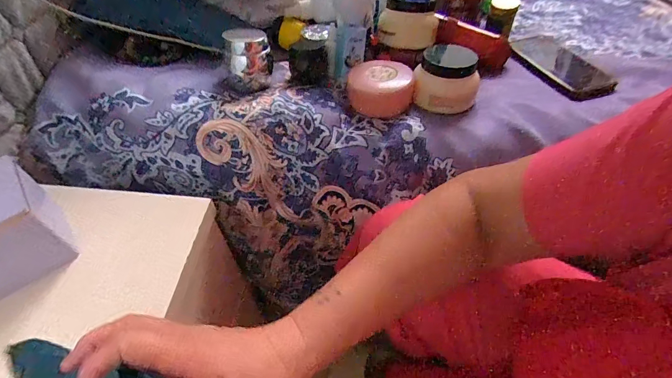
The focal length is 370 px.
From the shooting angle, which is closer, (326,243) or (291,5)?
(326,243)

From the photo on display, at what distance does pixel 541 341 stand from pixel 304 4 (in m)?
0.55

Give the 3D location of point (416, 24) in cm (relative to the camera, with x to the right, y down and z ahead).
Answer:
(11.5, -23.5, 52.3)

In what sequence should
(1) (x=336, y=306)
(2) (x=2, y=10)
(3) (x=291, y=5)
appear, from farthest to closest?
(3) (x=291, y=5), (2) (x=2, y=10), (1) (x=336, y=306)

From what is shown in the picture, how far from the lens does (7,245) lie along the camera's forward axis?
0.33m

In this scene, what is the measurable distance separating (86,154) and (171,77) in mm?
146

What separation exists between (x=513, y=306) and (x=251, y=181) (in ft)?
1.03

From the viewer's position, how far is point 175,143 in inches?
17.31

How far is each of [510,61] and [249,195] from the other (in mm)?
435

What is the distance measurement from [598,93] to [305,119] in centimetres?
40.5

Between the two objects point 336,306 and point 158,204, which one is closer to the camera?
point 336,306

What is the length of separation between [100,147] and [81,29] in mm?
166

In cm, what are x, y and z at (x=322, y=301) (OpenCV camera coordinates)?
(-1.0, 8.4, 27.1)

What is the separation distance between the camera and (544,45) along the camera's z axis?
59.4 centimetres

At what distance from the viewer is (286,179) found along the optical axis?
0.45 metres

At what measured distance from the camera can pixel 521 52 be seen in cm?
57.8

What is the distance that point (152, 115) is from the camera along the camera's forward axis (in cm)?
44.9

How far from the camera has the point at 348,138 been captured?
1.473 ft

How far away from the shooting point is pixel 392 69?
1.563ft

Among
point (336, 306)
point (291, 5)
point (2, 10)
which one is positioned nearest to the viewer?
point (336, 306)

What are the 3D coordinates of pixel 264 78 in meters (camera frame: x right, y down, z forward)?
(-0.098, -0.151, 0.498)

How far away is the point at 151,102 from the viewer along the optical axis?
0.46 meters

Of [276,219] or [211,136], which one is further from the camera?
[276,219]
